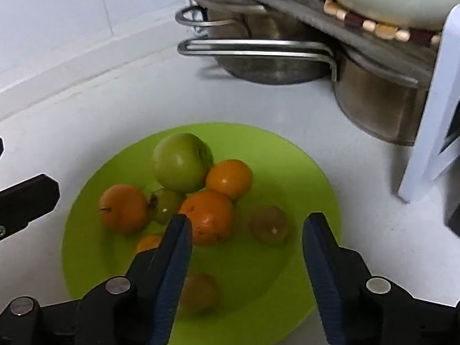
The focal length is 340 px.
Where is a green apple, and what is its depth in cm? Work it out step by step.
Location: (180, 158)
Endpoints: (153, 150), (207, 173)
Apparent size = sqrt((207 - 153)^2 + (173 - 150)^2) = 59 px
True size: about 4.9 cm
Distance from the camera = focal length * true size / apparent size = 340 * 4.9 / 59 = 28.2 cm
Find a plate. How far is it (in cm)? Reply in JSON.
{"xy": [264, 286], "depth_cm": 21.3}
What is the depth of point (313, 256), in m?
0.10
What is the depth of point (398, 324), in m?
0.06
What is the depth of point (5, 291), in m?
0.21
